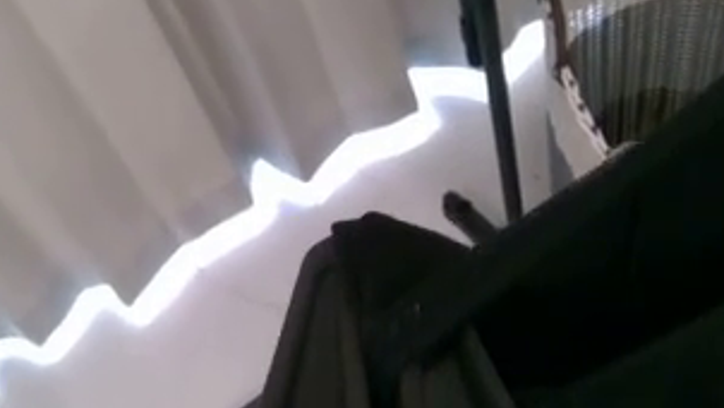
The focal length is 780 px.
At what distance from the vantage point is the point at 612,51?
3.917 ft

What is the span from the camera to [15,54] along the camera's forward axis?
1085mm

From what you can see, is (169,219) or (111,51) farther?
(169,219)

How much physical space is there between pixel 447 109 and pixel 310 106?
281 millimetres

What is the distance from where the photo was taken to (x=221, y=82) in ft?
4.220

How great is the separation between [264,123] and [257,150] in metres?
0.057

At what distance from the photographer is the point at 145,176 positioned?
1303 millimetres

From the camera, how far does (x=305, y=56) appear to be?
1337 millimetres

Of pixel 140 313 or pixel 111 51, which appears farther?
pixel 140 313

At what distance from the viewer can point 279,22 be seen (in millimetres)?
1277

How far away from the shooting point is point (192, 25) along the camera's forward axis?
1.209 m

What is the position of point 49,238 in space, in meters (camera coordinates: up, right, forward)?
(-0.058, -0.525, 1.275)

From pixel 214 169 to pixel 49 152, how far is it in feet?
0.944

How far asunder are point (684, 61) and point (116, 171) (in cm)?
89.4

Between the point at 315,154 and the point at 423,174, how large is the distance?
7.89 inches

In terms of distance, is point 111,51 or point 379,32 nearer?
point 111,51

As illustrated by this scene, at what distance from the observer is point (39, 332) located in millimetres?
1364

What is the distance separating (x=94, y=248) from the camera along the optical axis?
132.0 cm

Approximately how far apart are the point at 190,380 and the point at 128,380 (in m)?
0.114

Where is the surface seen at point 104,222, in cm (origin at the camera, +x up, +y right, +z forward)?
(-3.0, -43.8, 130.2)

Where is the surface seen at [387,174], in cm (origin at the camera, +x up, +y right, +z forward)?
(5.3, 4.4, 146.3)
